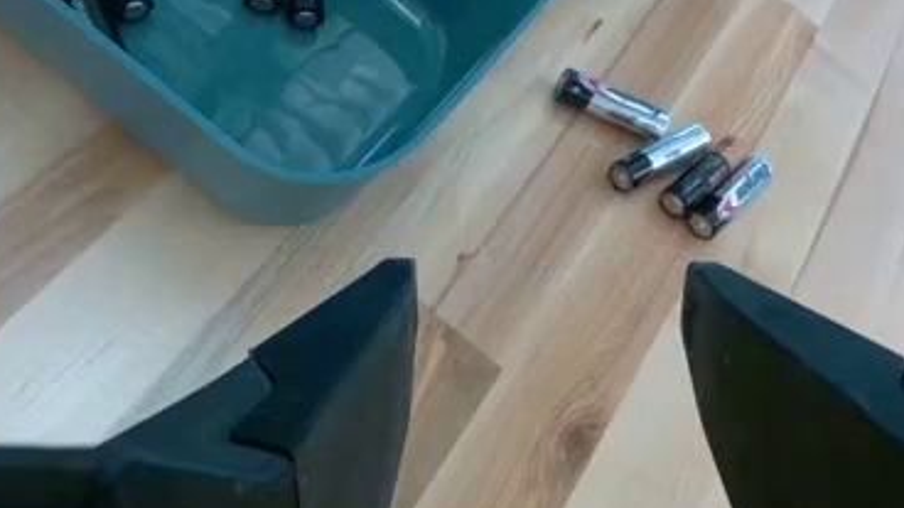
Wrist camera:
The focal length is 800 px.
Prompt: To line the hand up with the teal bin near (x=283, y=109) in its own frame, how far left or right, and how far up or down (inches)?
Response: left 3.3in / down 0.9in

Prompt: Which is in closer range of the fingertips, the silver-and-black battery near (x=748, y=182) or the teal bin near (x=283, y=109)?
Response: the teal bin

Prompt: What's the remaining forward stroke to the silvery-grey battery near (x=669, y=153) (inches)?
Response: 8.5in

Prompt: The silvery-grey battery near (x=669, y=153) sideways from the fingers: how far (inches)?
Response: right 2.6in

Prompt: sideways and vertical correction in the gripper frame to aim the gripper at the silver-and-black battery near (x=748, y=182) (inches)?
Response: right 4.0in / down 2.7in

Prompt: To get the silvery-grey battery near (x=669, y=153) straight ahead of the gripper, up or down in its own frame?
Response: down

